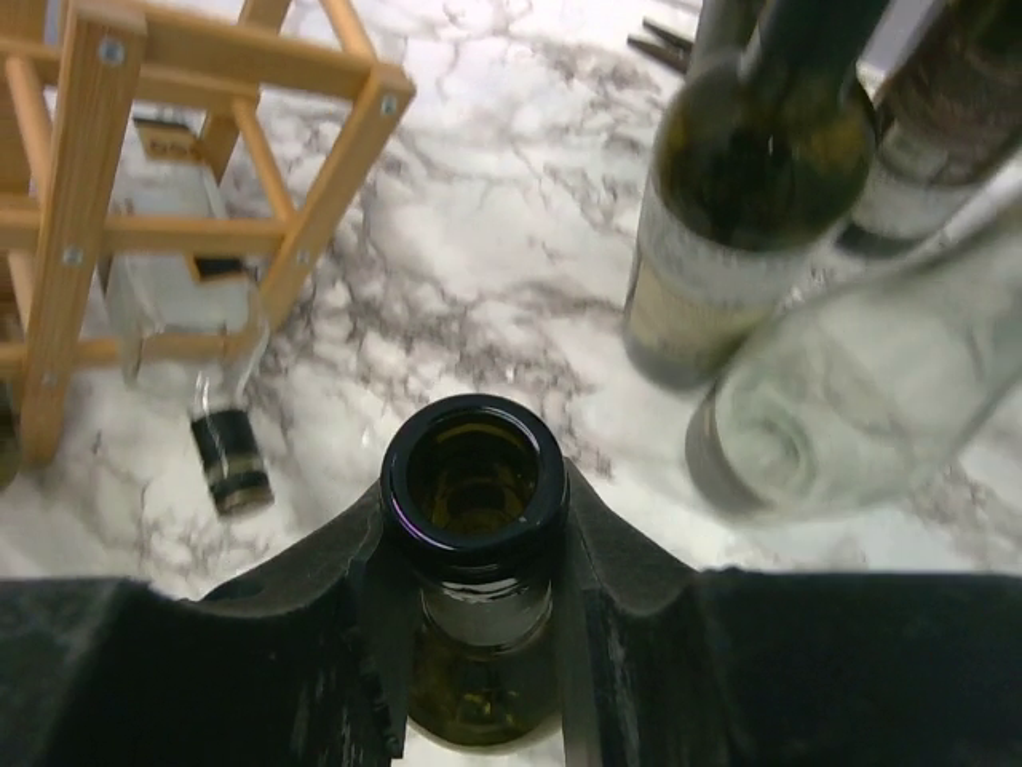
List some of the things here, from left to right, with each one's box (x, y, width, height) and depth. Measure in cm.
1. wooden rack: [0, 0, 414, 463], 20.9 cm
2. clear glass bottle: [101, 118, 172, 398], 33.5 cm
3. clear glass bottle: [380, 395, 187, 354], 13.4 cm
4. clear glass bottle: [624, 0, 262, 388], 19.1 cm
5. clear glass bottle: [685, 203, 337, 315], 18.6 cm
6. clear glass bottle: [837, 0, 185, 259], 27.7 cm

